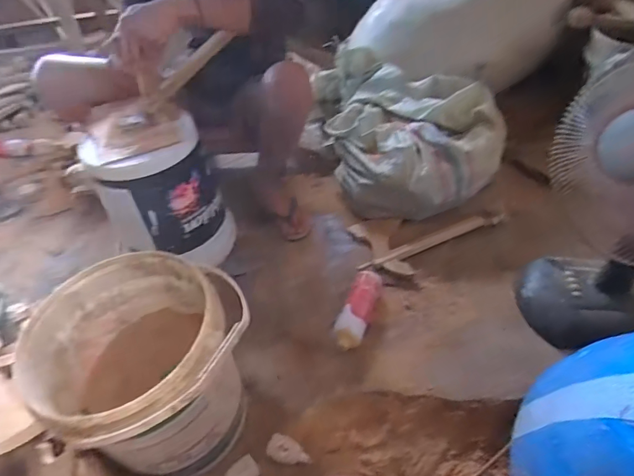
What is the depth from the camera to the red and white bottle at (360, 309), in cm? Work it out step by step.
Edge pixels: (372, 271), (341, 347)
True span parallel to the image plane ≈ 19.0 cm
Span in pixels = √((372 − 341)² + (347 − 271)²) = 82 px
Focal length ≈ 430 px
Distance = focal length × true span ÷ span in pixels = 430 × 19.0 ÷ 82 = 99.6 cm
